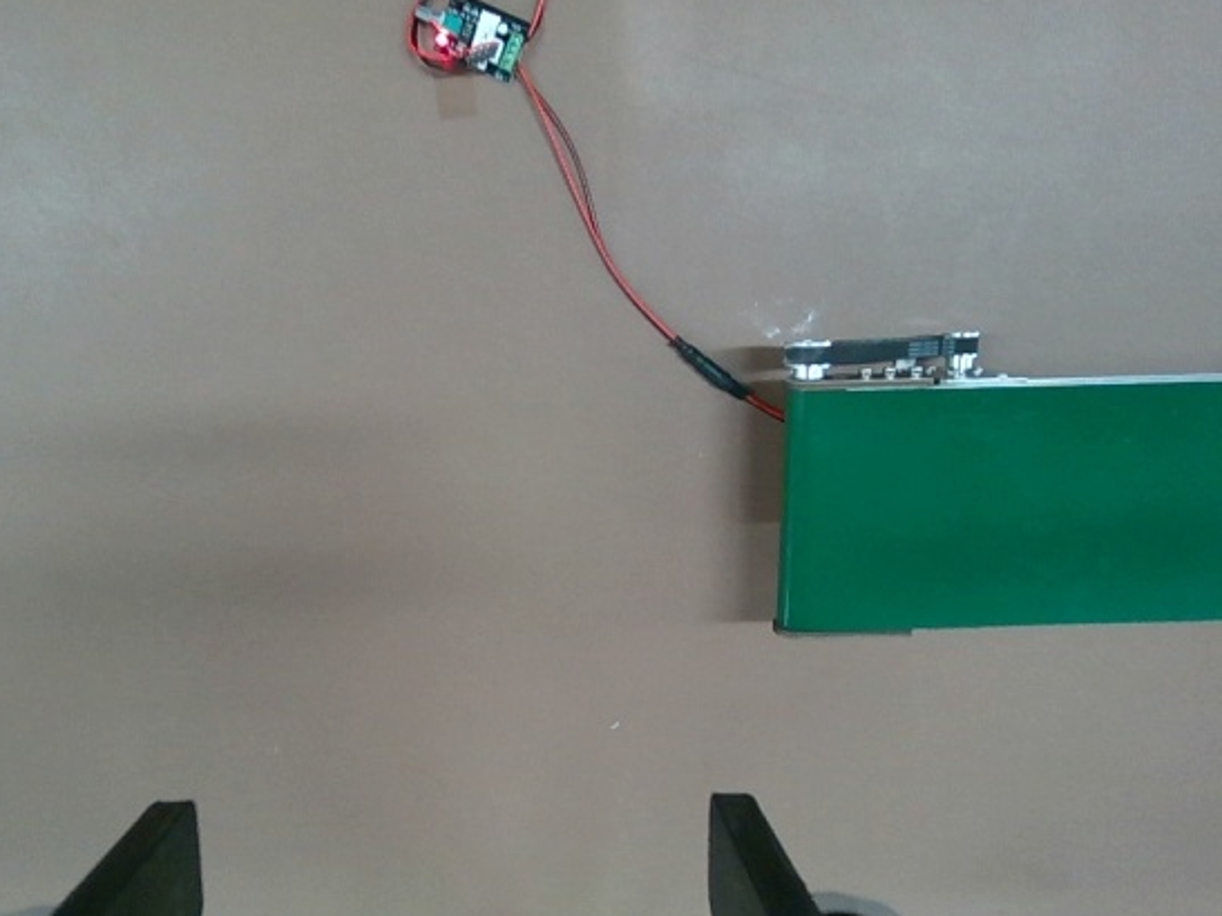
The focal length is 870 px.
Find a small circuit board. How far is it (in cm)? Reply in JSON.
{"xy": [479, 34], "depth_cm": 50.2}
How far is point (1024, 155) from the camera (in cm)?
52.2
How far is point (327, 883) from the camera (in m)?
0.669
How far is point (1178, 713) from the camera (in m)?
0.613
